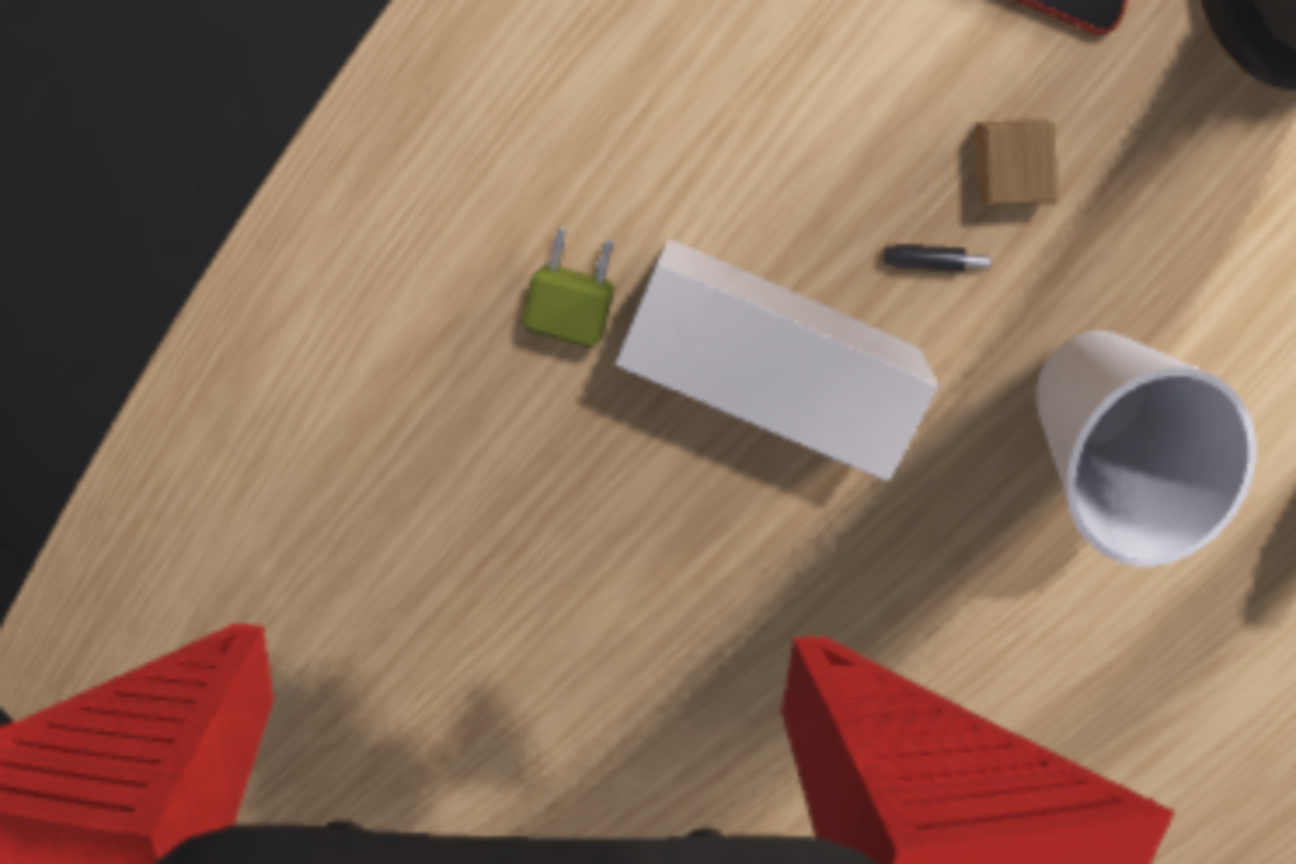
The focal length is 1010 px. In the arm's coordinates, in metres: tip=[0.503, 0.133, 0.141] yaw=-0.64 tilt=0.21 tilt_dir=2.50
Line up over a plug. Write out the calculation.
Plug: pixel (569, 297)
Where the gripper would land: (665, 313)
Error right in the picture ~ -0.039 m
Error up in the picture ~ -0.004 m
Picture right, in the arm's axes = (cos(yaw), sin(yaw)) = (cos(-0.64), sin(-0.64)) = (0.802, -0.597)
Picture up, in the arm's axes = (-sin(yaw), cos(yaw)) = (0.597, 0.802)
Move = error right * picture right + error up * picture up = -0.039 * (0.802, -0.597) + (-0.004) * (0.597, 0.802) = (-0.034, 0.020) m
Goal = tip + move = (0.503, 0.133) + (-0.034, 0.020) = (0.469, 0.153) m
Length of the move = sqrt((-0.034)**2 + 0.020**2) = 0.039 m
Lined up before the move (within 0.02 m)? 0.039 >= 0.02, so no
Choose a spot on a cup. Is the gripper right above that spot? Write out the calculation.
Cup: pixel (1144, 447)
Where the gripper would land: (665, 313)
Error right in the picture ~ 0.200 m
Error up in the picture ~ -0.046 m
Picture right, in the arm's axes = (cos(yaw), sin(yaw)) = (cos(-0.64), sin(-0.64)) = (0.802, -0.597)
Picture up, in the arm's axes = (-sin(yaw), cos(yaw)) = (0.597, 0.802)
Move = error right * picture right + error up * picture up = 0.200 * (0.802, -0.597) + (-0.046) * (0.597, 0.802) = (0.133, -0.156) m
Goal = tip + move = (0.503, 0.133) + (0.133, -0.156) = (0.636, -0.023) m
Length of the move = sqrt(0.133**2 + (-0.156)**2) = 0.205 m
Lined up (within 0.02 m)? 0.205 >= 0.02, so no
